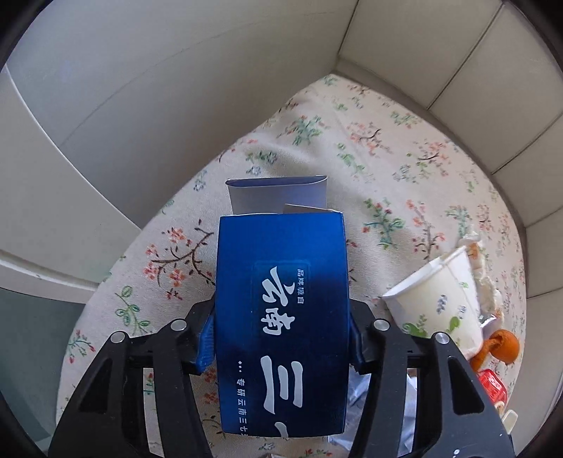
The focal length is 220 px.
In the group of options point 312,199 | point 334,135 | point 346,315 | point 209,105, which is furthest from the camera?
point 209,105

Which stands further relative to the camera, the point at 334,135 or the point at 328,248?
the point at 334,135

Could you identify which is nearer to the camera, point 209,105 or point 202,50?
point 202,50

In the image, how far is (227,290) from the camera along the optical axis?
0.086m

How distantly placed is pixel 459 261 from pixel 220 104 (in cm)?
38.8

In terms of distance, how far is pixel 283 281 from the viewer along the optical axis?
85 millimetres

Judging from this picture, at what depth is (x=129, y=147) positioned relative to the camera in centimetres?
20.5

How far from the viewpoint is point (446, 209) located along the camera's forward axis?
0.180 meters

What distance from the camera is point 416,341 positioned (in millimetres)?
67

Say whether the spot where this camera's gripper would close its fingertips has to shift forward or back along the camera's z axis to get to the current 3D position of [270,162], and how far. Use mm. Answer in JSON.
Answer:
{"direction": "forward", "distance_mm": 41}

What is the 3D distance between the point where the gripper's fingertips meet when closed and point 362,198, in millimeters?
89

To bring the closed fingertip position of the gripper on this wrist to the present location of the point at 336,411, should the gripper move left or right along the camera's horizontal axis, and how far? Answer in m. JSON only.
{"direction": "right", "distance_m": 0.023}

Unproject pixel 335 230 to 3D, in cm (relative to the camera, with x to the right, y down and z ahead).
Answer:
(2.3, 0.0, 9.0)

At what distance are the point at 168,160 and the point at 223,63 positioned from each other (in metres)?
0.175

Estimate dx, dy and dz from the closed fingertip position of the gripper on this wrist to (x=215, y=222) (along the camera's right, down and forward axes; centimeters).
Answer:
(-4.7, -4.0, 2.1)

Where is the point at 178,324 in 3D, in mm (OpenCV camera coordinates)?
(-41, 37, 74)

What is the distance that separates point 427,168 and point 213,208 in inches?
8.81

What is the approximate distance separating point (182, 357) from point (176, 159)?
32.5 cm

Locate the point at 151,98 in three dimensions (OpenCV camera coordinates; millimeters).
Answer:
(-155, -157, 188)

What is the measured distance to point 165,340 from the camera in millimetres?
64

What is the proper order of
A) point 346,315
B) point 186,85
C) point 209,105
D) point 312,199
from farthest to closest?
point 209,105 → point 186,85 → point 312,199 → point 346,315

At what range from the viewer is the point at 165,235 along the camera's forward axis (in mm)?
142

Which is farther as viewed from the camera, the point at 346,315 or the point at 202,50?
the point at 202,50

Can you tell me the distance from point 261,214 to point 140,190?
0.264 meters

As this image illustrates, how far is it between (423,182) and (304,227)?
0.575ft

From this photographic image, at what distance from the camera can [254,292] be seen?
85 mm

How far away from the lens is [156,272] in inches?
5.22
